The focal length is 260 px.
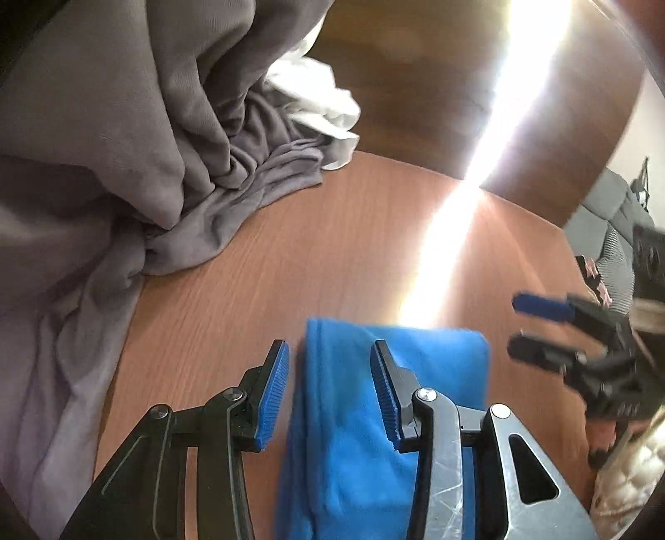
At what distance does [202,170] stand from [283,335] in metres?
0.147

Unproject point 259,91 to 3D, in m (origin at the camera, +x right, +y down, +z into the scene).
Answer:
(-0.066, -0.180, 0.188)

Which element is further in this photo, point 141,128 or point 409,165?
point 409,165

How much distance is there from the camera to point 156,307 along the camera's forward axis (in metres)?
0.187

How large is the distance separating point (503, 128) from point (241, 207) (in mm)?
375

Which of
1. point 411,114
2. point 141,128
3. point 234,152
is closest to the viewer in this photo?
point 141,128

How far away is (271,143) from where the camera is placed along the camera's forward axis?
23.7cm

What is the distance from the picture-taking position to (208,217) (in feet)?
0.699

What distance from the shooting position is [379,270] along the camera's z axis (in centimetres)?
23.0

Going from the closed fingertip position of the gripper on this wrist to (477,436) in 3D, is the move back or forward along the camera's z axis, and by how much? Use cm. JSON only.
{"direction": "back", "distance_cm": 7.3}

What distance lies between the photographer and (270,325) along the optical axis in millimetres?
191

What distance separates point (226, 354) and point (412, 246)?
198 millimetres

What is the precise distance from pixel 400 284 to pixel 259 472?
0.188 meters

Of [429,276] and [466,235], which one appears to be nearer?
[429,276]

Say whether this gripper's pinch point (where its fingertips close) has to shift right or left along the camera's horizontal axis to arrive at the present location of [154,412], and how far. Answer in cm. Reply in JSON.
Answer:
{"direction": "left", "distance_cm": 5.8}

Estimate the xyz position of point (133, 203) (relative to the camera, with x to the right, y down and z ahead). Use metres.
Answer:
(-0.129, -0.051, 0.126)

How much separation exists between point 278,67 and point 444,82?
0.216 meters

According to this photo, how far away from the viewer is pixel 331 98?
9.67 inches

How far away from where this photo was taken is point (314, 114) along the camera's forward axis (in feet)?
0.823

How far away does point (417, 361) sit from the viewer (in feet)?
0.479

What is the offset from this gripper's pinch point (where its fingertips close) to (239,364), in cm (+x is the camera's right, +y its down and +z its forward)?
(-6.5, 2.6, 4.0)

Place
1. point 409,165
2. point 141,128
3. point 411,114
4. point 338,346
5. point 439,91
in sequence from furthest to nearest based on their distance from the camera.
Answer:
point 409,165, point 411,114, point 439,91, point 338,346, point 141,128

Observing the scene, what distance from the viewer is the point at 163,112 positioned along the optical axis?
90 mm

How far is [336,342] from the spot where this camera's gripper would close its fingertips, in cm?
2.7

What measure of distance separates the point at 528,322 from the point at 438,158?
0.889 ft

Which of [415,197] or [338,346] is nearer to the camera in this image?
[338,346]

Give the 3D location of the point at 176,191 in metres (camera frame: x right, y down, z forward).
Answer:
(-0.113, -0.066, 0.157)
